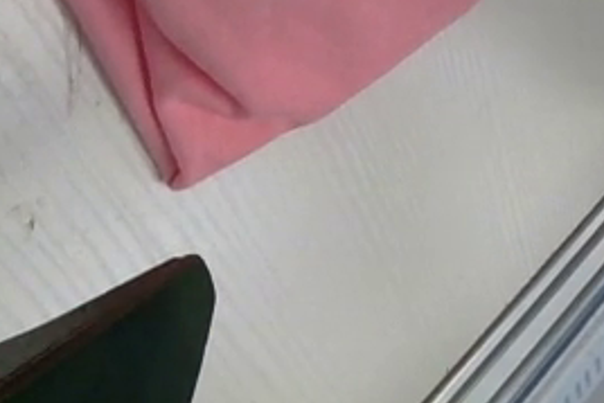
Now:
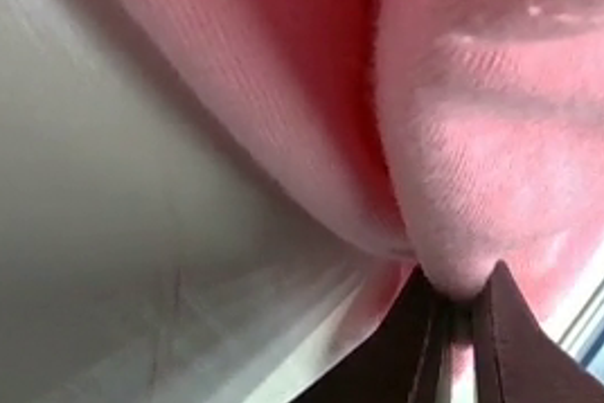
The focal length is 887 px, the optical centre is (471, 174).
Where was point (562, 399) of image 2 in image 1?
on the gripper
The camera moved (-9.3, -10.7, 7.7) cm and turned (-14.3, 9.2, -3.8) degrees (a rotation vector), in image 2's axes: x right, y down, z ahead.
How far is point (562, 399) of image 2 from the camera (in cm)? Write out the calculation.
Same point in image 1: it moves with the camera, so can't triangulate
Depth by eye ≈ 8.5 cm
